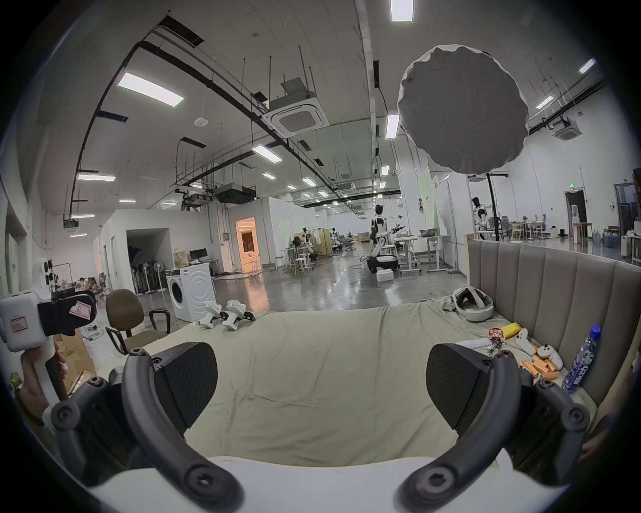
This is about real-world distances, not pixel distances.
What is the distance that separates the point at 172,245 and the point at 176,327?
16.716 ft

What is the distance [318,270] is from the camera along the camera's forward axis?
5896mm

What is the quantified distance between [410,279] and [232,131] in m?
6.808

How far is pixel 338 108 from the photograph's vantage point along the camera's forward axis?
197.31 inches

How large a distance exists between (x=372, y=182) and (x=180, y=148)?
25.280 feet

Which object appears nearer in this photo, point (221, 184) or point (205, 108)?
point (205, 108)

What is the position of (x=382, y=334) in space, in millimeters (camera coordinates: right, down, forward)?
(289, 360, 808)

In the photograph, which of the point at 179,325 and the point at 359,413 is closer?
the point at 359,413

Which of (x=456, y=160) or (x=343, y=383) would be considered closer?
(x=343, y=383)

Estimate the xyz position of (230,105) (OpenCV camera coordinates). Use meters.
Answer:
(-2.582, -4.332, 3.878)

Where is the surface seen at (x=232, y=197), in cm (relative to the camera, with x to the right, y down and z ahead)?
(-358.4, -241.8, 700.4)

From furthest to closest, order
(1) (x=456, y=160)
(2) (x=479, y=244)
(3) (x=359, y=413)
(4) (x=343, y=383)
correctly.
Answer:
(1) (x=456, y=160) > (2) (x=479, y=244) > (4) (x=343, y=383) > (3) (x=359, y=413)

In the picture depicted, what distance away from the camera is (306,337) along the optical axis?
2.942 ft

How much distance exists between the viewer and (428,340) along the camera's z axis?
664 mm

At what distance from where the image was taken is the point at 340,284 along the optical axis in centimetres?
396.7

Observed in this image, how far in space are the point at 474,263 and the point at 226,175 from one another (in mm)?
8508

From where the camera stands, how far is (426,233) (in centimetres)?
352.1

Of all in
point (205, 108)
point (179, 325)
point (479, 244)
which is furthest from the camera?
point (205, 108)

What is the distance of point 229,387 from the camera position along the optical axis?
530 mm

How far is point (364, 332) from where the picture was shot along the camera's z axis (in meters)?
0.856

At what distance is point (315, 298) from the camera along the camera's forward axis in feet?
10.573

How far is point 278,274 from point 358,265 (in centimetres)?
258.6

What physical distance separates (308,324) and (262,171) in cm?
823.1
